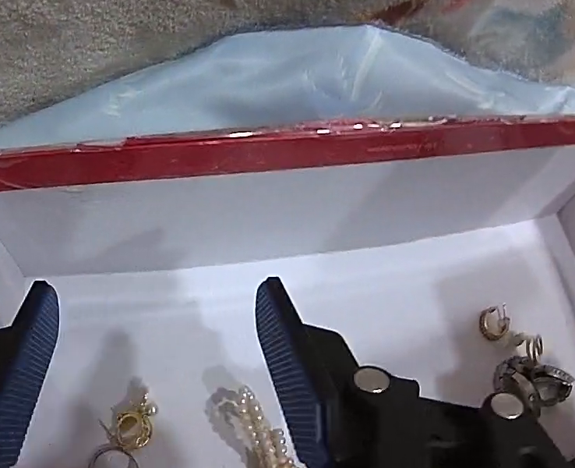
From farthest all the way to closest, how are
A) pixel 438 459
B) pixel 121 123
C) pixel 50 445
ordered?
pixel 121 123, pixel 50 445, pixel 438 459

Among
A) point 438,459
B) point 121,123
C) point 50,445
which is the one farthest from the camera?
point 121,123

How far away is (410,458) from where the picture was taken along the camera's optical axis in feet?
0.22

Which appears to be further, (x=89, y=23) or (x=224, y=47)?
(x=224, y=47)

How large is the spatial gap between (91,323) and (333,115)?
139 mm

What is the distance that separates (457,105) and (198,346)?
161 mm

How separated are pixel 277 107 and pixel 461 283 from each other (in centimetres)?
13.5

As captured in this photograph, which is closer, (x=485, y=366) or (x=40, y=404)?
(x=40, y=404)

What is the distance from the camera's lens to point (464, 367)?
222 millimetres

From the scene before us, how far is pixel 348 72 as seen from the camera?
0.19m

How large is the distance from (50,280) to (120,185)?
8.1 centimetres

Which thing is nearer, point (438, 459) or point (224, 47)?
point (438, 459)

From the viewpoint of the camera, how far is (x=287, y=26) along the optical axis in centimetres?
20.1

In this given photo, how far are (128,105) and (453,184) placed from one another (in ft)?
0.49

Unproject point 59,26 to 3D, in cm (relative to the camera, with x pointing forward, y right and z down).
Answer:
(17.1, -9.3, -8.7)

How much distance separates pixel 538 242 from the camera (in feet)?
0.87

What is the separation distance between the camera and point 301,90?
19.6 cm

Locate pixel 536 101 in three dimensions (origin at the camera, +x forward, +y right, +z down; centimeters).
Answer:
(25.1, 15.3, -6.9)

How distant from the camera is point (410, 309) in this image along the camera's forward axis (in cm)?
23.3

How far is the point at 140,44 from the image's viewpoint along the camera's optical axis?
0.20 meters

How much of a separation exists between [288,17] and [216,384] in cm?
16.2

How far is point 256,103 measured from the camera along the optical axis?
0.20 m

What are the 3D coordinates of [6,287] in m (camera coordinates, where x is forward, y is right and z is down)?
(0.174, -0.114, 0.026)
